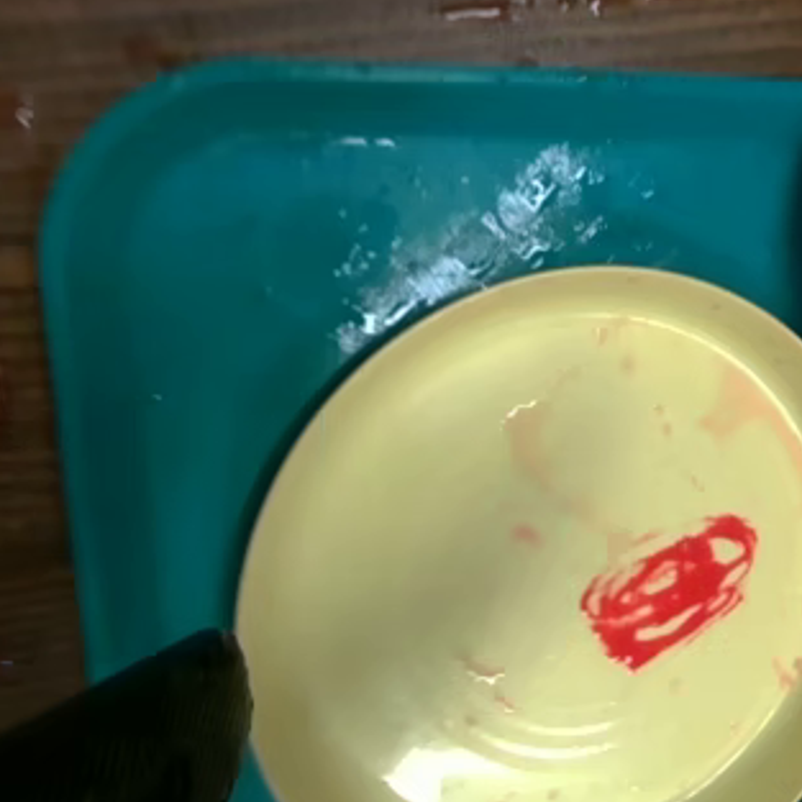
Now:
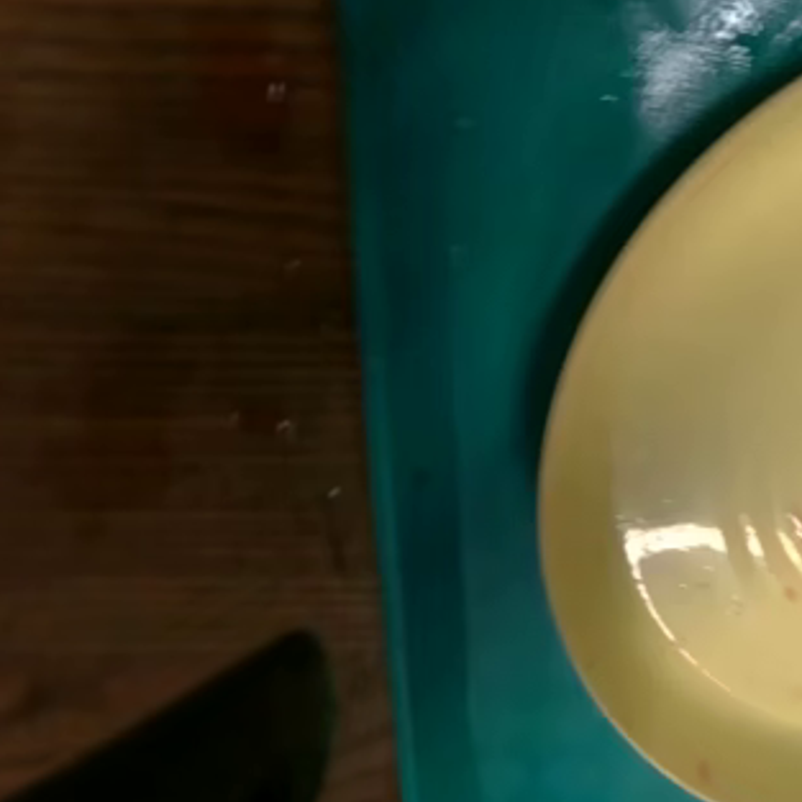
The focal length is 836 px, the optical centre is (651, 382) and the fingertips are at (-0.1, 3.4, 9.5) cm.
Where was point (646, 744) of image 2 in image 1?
out of view
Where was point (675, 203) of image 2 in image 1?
[317, 426]
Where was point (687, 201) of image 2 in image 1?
[330, 431]
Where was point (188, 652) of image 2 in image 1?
out of view
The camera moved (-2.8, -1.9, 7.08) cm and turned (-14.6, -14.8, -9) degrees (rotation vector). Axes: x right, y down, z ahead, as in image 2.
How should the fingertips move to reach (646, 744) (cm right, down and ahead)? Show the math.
In image 1: out of view, so can't triangulate
Depth by eye ≈ 17.7 cm
Right of the camera = (x - centre x) · depth / focal length = (646 - 651) · 17.7 / 836 = -0.1 cm
Down from the camera = (y - centre y) · depth / focal length = (744 - 382) · 17.7 / 836 = 7.7 cm
Offset = (right, down, depth) - fingertips = (-0.1, 7.7, 17.7) - (-0.1, 3.4, 9.5) = (0.0, 4.3, 8.2) cm
Between the fingers? no
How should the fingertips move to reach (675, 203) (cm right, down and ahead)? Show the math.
In image 1: (317, 426)
Lens distortion: small
With the camera's turn undone = (317, 426) rotated by (14.6, 14.8, 9) degrees = (558, 180)
Parallax in x = 558 - 675 = -117 px
Pixels from centre = 558 - 651 = -93 px
Depth = (focal length · move right - pixels from centre · move ahead) / parallax = (836 · (-2.8) - (-93) · 7.08) / (-117) = (-2340.8 - (-658.44)) / (-117) = -1682.36 / (-117) = 14.4 cm
Right of the camera = (x - centre x) · depth / focal length = (675 - 651) · 14.4 / 836 = 0.4 cm
Down from the camera = (y - centre y) · depth / focal length = (203 - 382) · 14.4 / 836 = -3.1 cm
Offset = (right, down, depth) - fingertips = (0.4, -3.1, 14.4) - (-0.1, 3.4, 9.5) = (0.5, -6.5, 4.9) cm
Between the fingers? no
